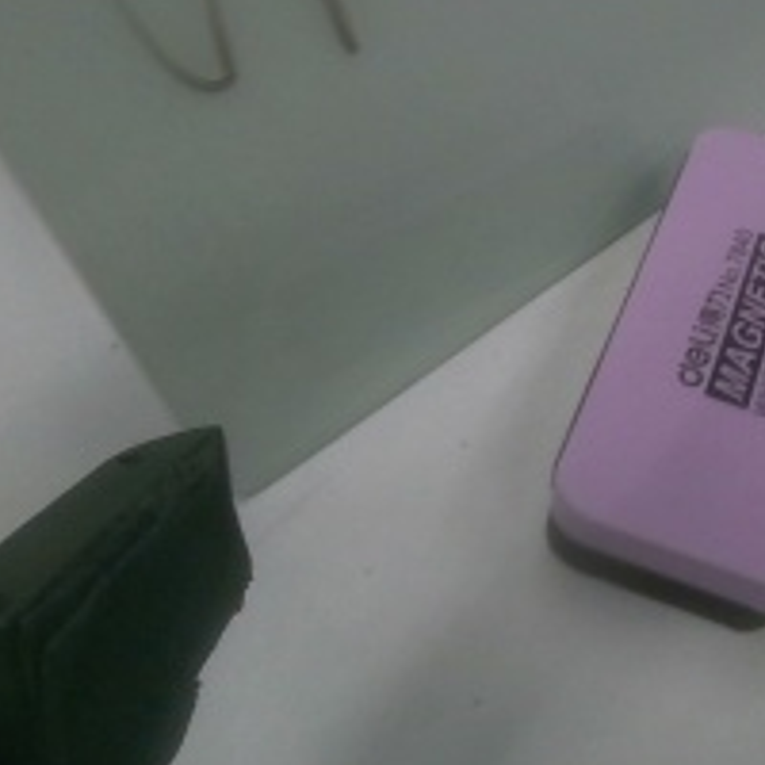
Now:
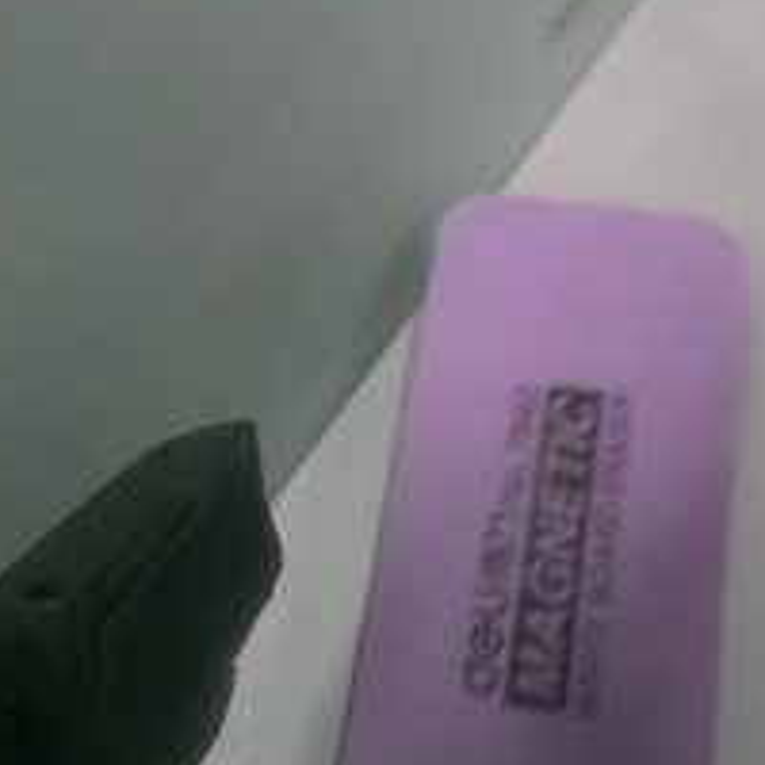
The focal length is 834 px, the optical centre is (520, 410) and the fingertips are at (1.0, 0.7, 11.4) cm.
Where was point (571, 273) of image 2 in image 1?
out of view
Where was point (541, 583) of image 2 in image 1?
[740, 334]
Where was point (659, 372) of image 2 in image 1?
out of view
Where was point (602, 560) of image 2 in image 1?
out of view
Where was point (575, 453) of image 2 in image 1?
out of view
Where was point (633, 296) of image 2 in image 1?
out of view
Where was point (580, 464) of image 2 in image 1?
out of view
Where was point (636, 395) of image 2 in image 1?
out of view
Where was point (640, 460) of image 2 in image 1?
out of view
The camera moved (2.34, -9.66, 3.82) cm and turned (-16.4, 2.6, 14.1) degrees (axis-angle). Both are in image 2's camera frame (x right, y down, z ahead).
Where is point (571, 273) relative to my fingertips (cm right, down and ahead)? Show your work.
Same point in image 1: out of view, so can't triangulate
Depth ≈ 13.3 cm
Right of the camera = (x - centre x) · depth / focal length = (571 - 520) · 13.3 / 834 = 0.8 cm
Down from the camera = (y - centre y) · depth / focal length = (273 - 410) · 13.3 / 834 = -2.2 cm
From the fingertips = (right, down, depth) - fingertips = (0.8, -2.2, 13.3) - (1.0, 0.7, 11.4) = (-0.2, -2.9, 1.9) cm
Between the fingers? no
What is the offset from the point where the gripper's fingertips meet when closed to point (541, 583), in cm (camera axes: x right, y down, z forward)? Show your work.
Same point in image 1: (740, 334)
Lens distortion: small
Corrected for the turn = (740, 334) rotated by (16.4, -2.6, -14.1) degrees = (658, 32)
Parallax in y = 32 - 583 = -551 px
Pixels from centre = 32 - 410 = -378 px
Depth = (focal length · move down - pixels from centre · move ahead) / parallax = (834 · (-9.66) - (-378) · 3.82) / (-551) = (-8056.44 - (-1443.96)) / (-551) = -6612.48 / (-551) = 12.0 cm
Right of the camera = (x - centre x) · depth / focal length = (541 - 520) · 12.0 / 834 = 0.3 cm
Down from the camera = (y - centre y) · depth / focal length = (583 - 410) · 12.0 / 834 = 2.5 cm
From the fingertips = (right, down, depth) - fingertips = (0.3, 2.5, 12.0) - (1.0, 0.7, 11.4) = (-0.7, 1.8, 0.6) cm
Between the fingers? no
